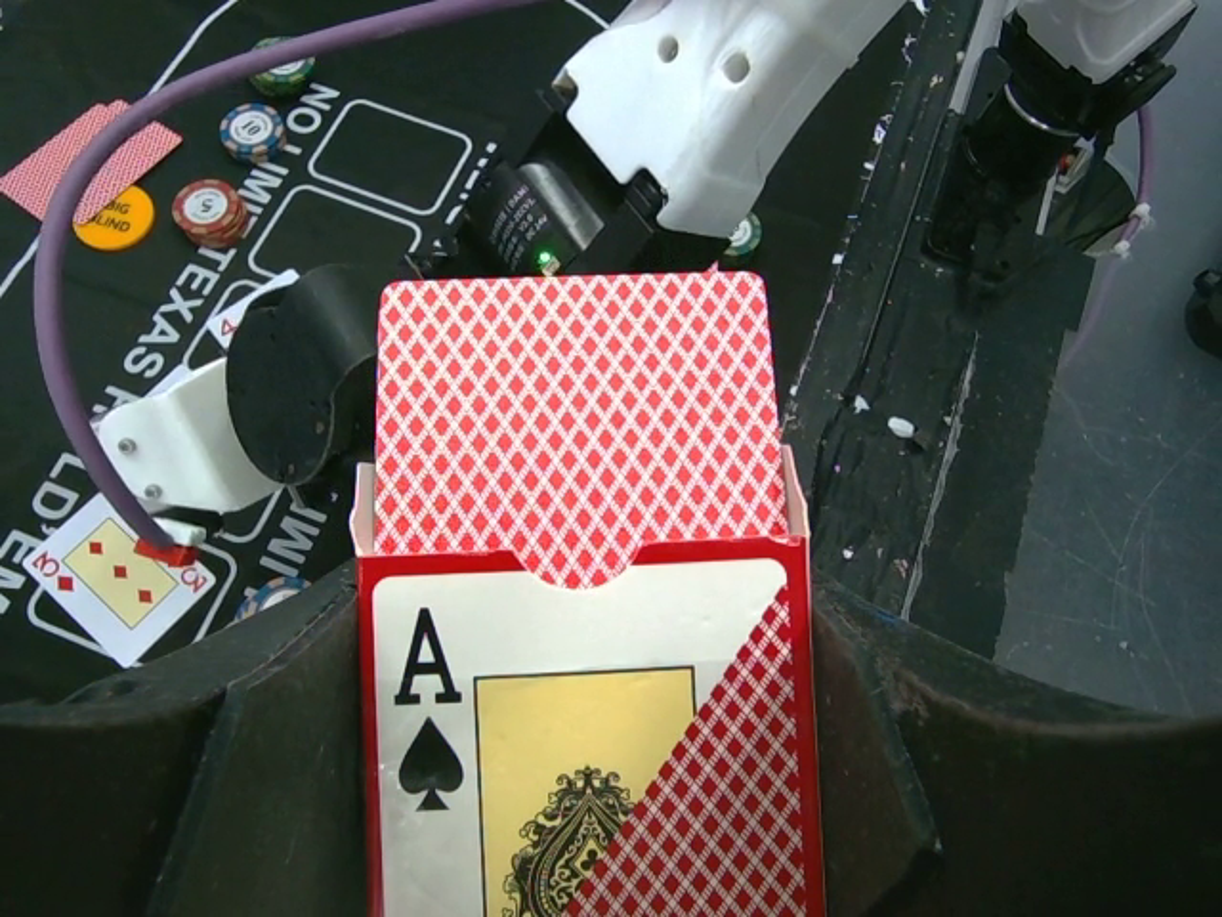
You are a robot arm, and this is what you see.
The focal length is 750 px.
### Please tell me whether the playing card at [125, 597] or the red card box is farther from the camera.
playing card

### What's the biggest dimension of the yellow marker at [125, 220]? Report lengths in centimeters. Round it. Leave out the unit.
5

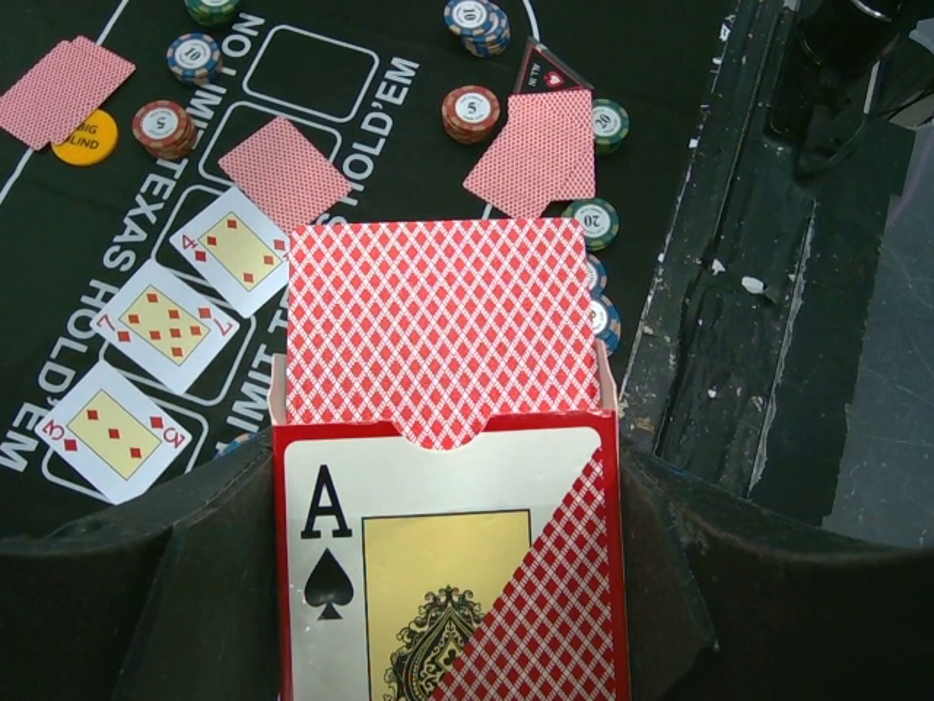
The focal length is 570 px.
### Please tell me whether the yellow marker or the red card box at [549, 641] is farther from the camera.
yellow marker

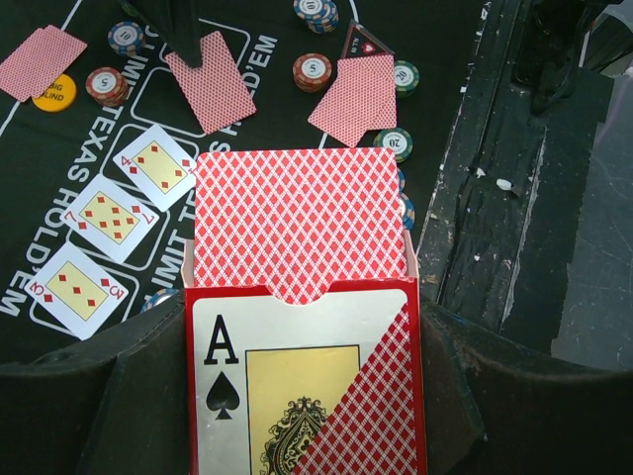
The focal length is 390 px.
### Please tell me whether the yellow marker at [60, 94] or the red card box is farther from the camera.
yellow marker

